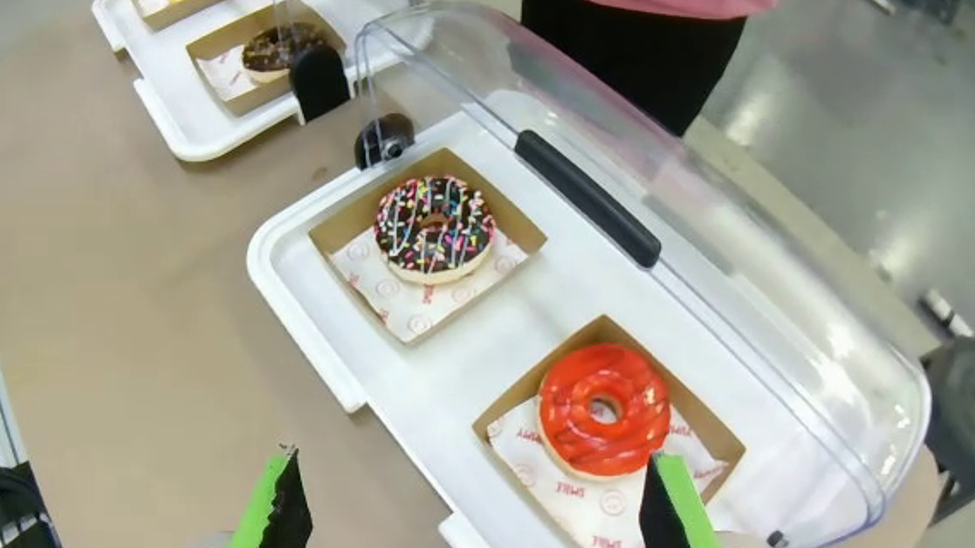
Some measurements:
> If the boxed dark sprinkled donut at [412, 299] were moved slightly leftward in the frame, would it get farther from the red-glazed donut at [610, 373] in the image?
yes
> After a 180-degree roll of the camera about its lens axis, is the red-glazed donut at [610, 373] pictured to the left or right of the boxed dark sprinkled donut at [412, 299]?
left
